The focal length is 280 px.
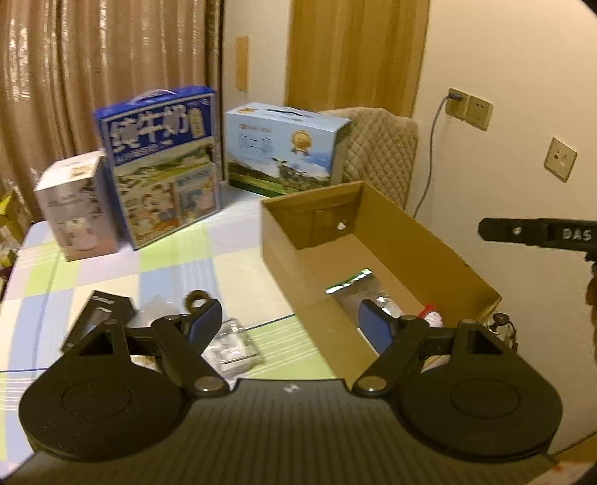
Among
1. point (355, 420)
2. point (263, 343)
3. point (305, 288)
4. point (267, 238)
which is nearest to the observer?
point (355, 420)

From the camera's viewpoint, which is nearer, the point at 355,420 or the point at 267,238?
the point at 355,420

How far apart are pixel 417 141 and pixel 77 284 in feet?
3.554

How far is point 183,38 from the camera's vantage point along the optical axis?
1.026m

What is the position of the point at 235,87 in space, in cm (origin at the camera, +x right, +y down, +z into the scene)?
(-21.9, -58.4, 96.4)

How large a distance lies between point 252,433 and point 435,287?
44.1 cm

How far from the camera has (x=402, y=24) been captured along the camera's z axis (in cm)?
63.6

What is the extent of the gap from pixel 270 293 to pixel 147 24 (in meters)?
1.374

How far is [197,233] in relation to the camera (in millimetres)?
564

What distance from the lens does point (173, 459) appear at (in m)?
0.035

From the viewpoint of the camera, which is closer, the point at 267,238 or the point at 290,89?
the point at 267,238

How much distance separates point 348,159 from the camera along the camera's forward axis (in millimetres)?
793

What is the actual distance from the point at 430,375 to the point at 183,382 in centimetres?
6.2

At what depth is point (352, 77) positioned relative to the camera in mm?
701

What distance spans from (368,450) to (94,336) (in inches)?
3.51

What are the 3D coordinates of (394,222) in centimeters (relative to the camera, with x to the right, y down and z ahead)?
(18.2, -2.5, 46.9)

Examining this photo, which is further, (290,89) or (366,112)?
(366,112)

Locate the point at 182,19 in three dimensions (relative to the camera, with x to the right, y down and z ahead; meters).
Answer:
(-0.528, -1.050, 0.963)

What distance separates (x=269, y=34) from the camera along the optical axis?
65.7 centimetres

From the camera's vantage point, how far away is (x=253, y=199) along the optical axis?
0.675 m

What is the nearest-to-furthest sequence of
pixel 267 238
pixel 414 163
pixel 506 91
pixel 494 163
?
pixel 267 238 < pixel 506 91 < pixel 494 163 < pixel 414 163

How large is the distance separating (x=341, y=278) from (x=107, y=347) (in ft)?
1.474

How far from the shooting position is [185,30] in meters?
1.000
